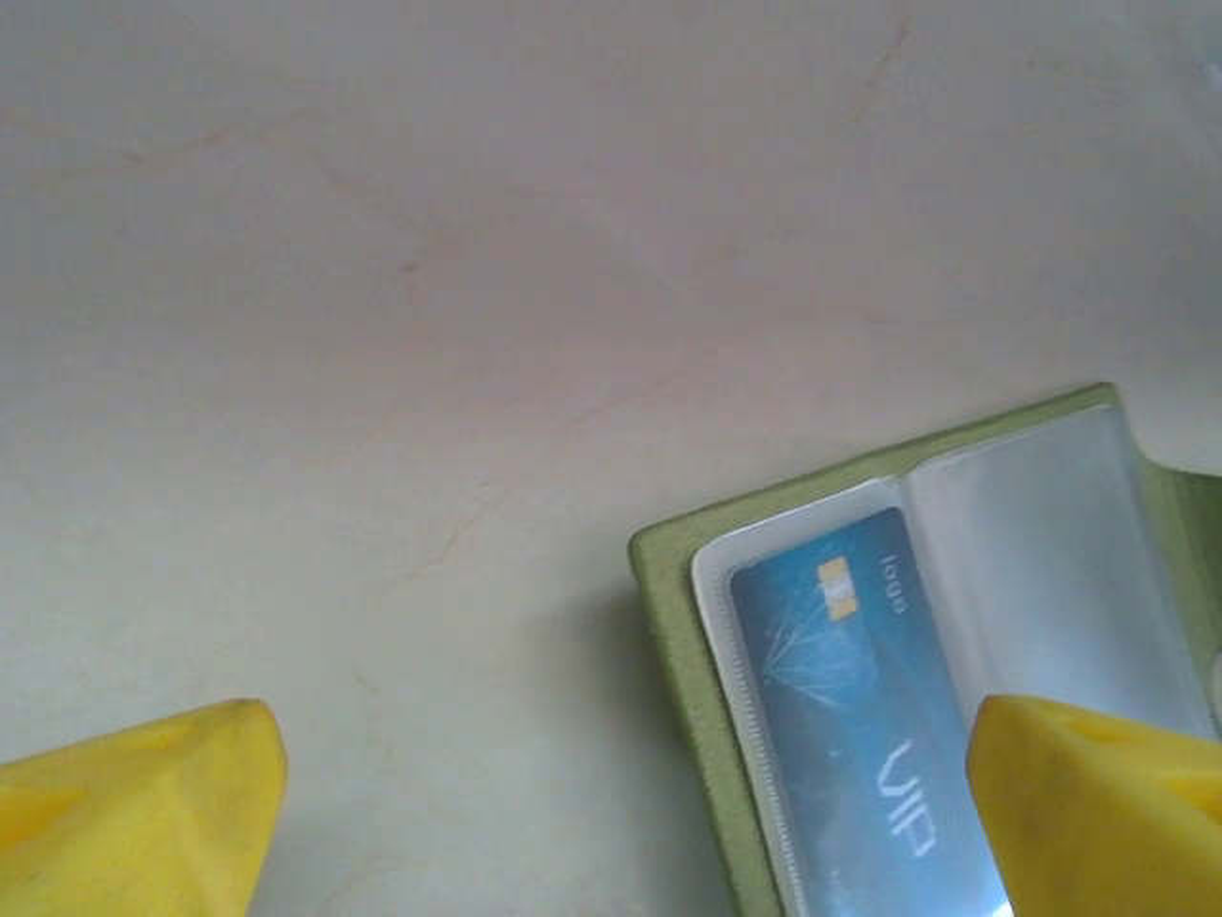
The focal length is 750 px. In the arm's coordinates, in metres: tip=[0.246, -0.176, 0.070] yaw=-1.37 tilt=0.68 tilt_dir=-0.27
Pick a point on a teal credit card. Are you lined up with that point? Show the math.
Teal credit card: pixel (860, 715)
Spot straight below the gripper: (527, 678)
Offset right in the picture ~ 0.060 m
Offset up in the picture ~ -0.008 m
Picture right, in the arm's axes = (cos(yaw), sin(yaw)) = (cos(-1.37), sin(-1.37)) = (0.199, -0.980)
Picture up, in the arm's axes = (-sin(yaw), cos(yaw)) = (0.980, 0.199)
Move = offset right * picture right + offset up * picture up = 0.060 * (0.199, -0.980) + (-0.008) * (0.980, 0.199) = (0.004, -0.060) m
Target = tip + move = (0.246, -0.176) + (0.004, -0.060) = (0.250, -0.236) m
Distance to move = sqrt(0.004**2 + (-0.060)**2) = 0.060 m
Lined up (within 0.02 m)? 0.060 >= 0.02, so no
